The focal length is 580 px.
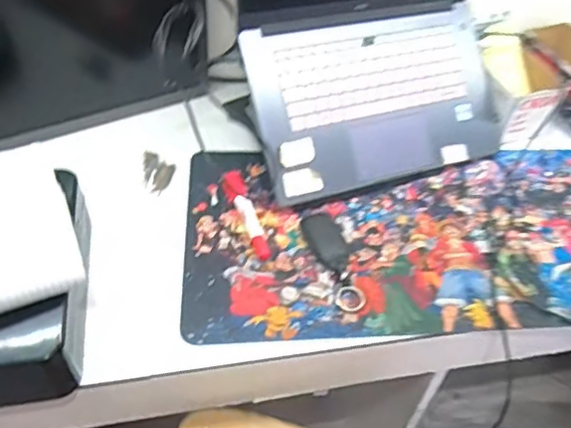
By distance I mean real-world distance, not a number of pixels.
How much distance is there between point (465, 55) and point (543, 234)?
27.6 cm

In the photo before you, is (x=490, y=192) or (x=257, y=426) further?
(x=490, y=192)

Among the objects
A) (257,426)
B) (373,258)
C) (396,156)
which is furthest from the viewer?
(396,156)

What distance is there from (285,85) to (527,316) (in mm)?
412

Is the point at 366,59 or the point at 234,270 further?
the point at 366,59

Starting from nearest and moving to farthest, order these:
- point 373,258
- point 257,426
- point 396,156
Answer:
point 257,426 < point 373,258 < point 396,156

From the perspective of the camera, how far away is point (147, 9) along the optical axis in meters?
1.016

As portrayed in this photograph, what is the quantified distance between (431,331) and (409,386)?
1.253 feet

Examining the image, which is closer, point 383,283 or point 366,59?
point 383,283

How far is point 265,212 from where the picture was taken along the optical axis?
0.747m

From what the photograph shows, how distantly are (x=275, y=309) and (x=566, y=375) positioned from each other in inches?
43.53

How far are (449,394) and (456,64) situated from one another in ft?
3.054

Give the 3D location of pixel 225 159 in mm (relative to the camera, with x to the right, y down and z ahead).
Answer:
(-79, -71, 757)

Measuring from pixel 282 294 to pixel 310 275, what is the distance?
0.137ft

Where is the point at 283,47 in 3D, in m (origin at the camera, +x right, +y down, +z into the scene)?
(-0.003, -0.213, 0.728)

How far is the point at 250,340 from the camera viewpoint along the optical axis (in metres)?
0.650

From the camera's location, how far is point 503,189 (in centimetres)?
79.8

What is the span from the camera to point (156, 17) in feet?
3.391

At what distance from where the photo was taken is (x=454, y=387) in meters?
1.433

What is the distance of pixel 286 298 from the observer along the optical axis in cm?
67.6

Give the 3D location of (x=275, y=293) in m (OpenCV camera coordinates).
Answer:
(-0.012, 0.093, 0.680)

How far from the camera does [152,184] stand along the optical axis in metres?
0.780

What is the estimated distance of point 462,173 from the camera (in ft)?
2.660
